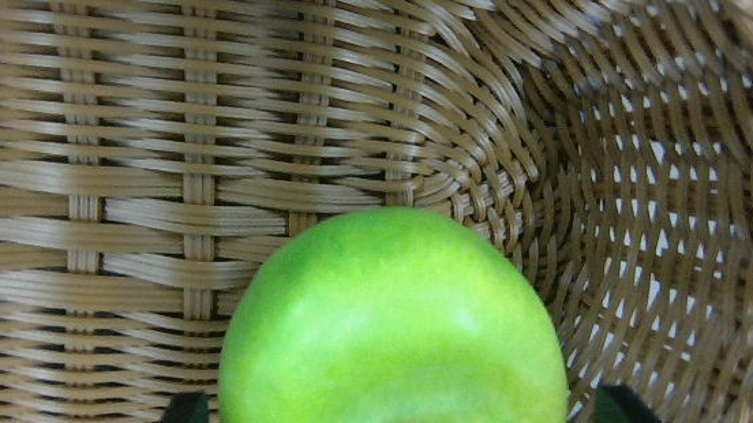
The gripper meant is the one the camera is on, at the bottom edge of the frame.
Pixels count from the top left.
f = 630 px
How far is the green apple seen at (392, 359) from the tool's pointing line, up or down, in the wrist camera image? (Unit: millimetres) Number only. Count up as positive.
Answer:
+20
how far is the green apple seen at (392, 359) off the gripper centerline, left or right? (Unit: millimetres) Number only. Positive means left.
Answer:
+3
